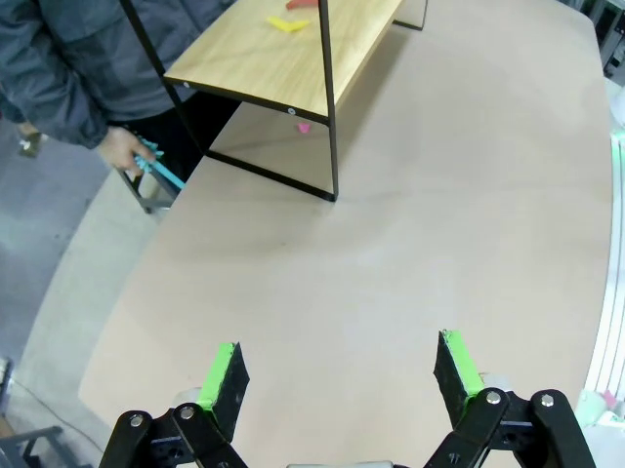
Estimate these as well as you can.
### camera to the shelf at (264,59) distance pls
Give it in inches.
12.9 inches

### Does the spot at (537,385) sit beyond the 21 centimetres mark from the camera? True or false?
true

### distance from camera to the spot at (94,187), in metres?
1.571 metres

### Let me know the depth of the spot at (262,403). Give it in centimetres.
36.1 centimetres

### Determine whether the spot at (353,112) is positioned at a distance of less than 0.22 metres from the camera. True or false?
false

